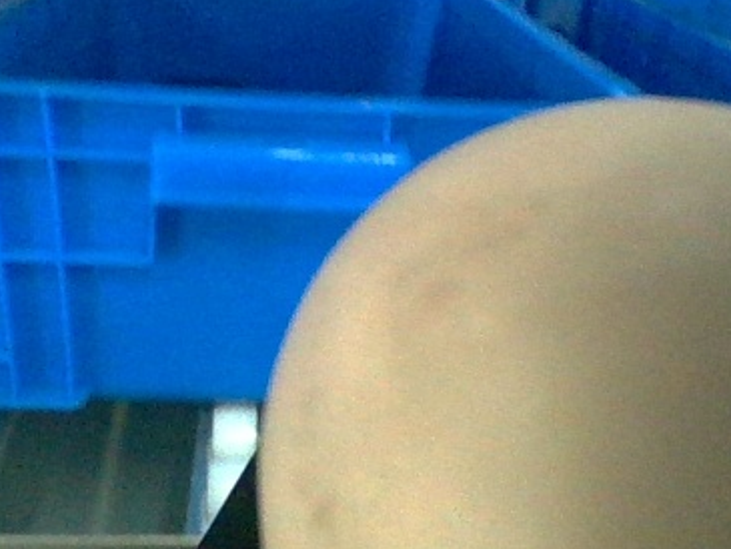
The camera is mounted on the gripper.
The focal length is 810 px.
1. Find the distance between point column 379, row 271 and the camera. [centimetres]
7.8 centimetres
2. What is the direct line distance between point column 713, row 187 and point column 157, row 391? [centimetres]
34.9 centimetres
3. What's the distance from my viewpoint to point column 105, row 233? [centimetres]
34.2 centimetres
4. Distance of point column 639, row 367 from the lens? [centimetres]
6.3 centimetres
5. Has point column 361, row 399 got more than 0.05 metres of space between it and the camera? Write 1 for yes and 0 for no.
1
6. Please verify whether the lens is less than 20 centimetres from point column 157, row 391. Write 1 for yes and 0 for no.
0
